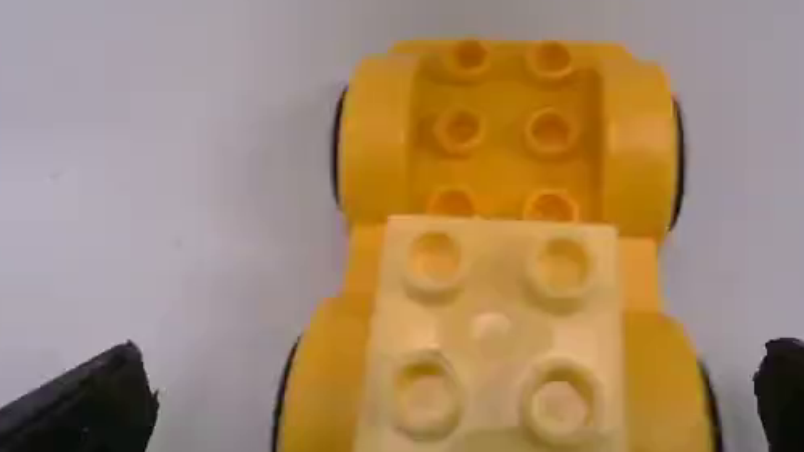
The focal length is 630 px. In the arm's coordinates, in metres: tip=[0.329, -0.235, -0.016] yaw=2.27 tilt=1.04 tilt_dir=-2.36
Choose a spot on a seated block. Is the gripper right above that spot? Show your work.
Seated block: at (491, 385)
Spot straight below the gripper: (456, 377)
Gap right in the image: about 0.007 m
Gap up in the image: about -0.006 m
Image right, in the arm's axes = (cos(yaw), sin(yaw)) = (cos(2.27), sin(2.27)) = (-0.644, 0.765)
Image up, in the arm's axes = (-sin(yaw), cos(yaw)) = (-0.765, -0.644)
Move = gap right * image right + gap up * image up = 0.007 * (-0.644, 0.765) + (-0.006) * (-0.765, -0.644) = (0.000, 0.009) m
Target = tip + move = (0.329, -0.235) + (0.000, 0.009) = (0.329, -0.226) m
Distance to move = sqrt(0.000^2 + 0.009^2) = 0.009 m
Lined up (within 0.02 m)? 0.009 < 0.02, so yes
